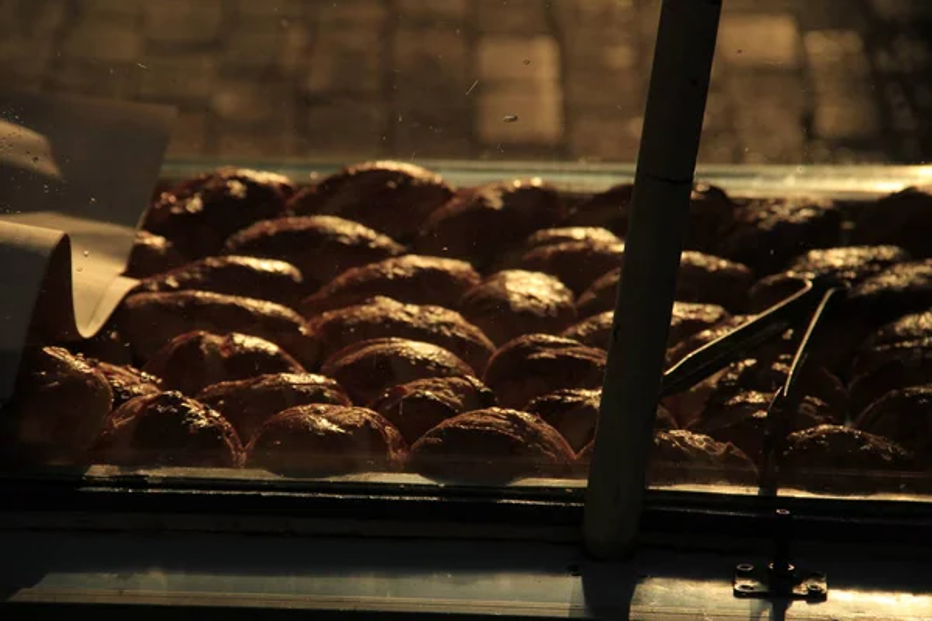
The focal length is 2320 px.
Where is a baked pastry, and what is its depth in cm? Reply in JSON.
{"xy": [207, 317], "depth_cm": 145.5}
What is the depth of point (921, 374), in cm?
139.8
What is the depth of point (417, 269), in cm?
152.3
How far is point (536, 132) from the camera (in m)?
1.723
